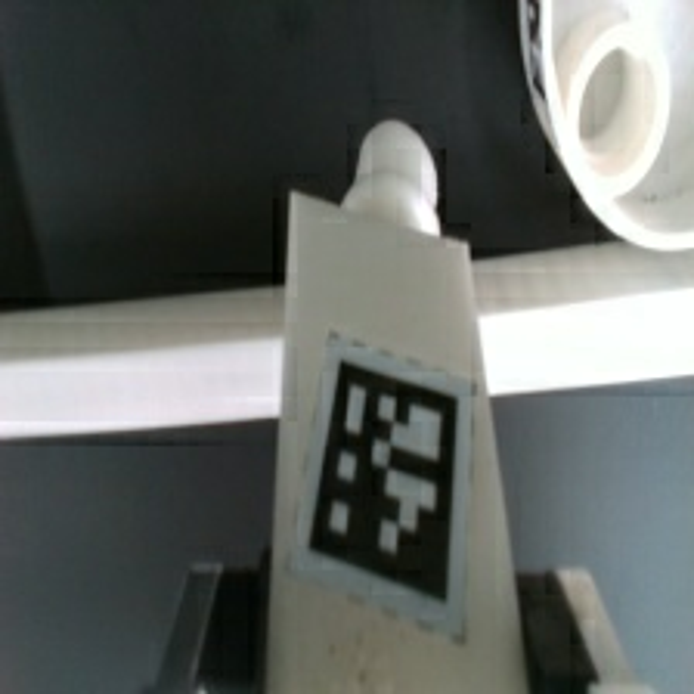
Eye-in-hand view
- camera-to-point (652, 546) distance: 24 cm
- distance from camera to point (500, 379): 19 cm
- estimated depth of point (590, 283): 18 cm
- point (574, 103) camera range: 16 cm
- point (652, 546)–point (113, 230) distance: 27 cm
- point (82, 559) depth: 27 cm
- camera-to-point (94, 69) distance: 20 cm
